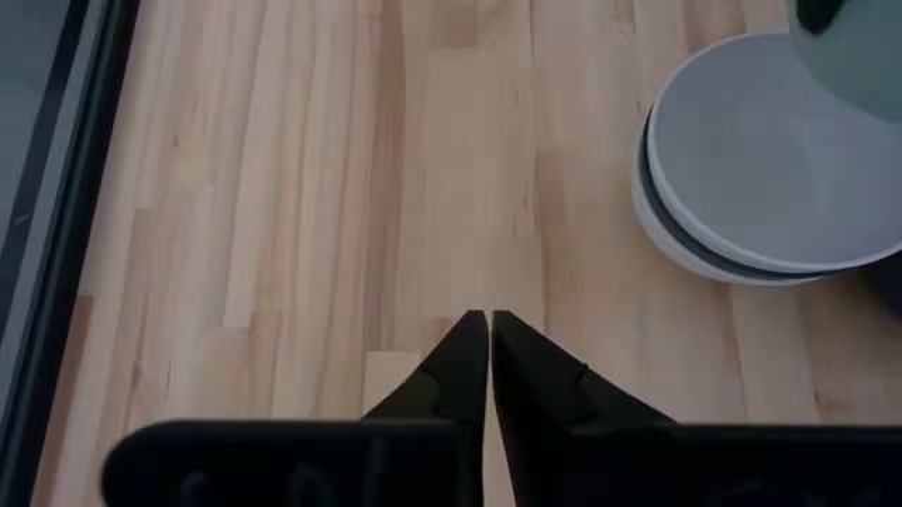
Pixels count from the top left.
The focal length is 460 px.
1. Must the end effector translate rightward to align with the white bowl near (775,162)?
Yes
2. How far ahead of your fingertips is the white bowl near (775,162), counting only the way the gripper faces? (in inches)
7.7 in
